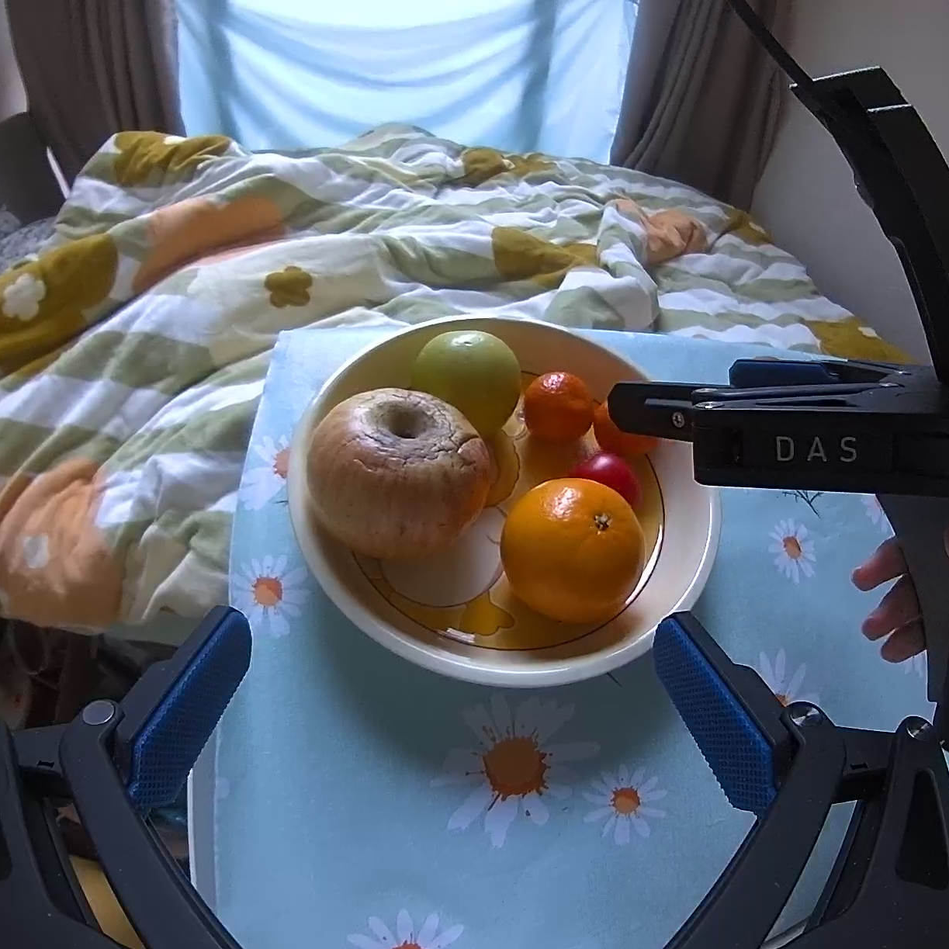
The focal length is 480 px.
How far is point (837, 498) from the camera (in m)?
0.25
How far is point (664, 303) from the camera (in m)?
0.71
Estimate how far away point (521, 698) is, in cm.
18.5
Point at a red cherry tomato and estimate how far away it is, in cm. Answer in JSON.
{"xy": [602, 467], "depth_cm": 21.6}
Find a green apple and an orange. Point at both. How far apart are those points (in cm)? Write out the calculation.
Green apple: pixel (468, 369), depth ≈ 21.8 cm
Orange: pixel (572, 537), depth ≈ 16.7 cm
Offset across the image ≈ 8.0 cm
Depth offset = 21.8 − 16.7 = 5.1 cm
Total distance = √(offset across the image² + depth offset²) = √(8.0² + 5.1²) = 9.5 cm
